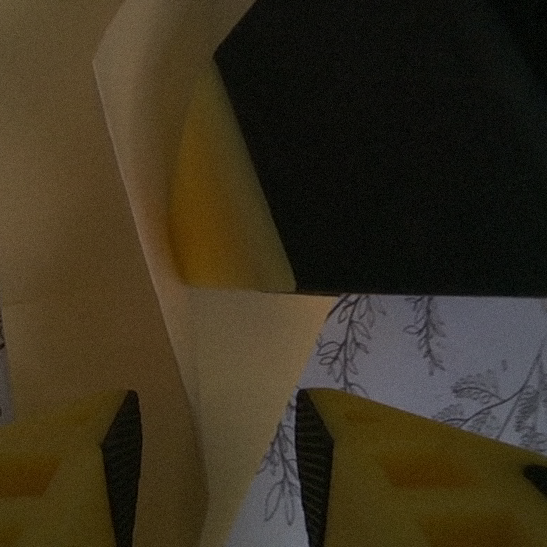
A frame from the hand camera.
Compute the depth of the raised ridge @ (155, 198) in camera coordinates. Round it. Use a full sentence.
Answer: The picture puts the raised ridge @ (155, 198) at a depth of 10 centimetres.
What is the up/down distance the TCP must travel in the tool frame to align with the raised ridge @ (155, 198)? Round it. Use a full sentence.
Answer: For the arm to point straight at the raised ridge @ (155, 198), its up/down shift in the gripper's own frame is 3 centimetres up.
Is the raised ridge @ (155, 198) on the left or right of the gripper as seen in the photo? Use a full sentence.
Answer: Relative to the gripper, the raised ridge @ (155, 198) is on the left.
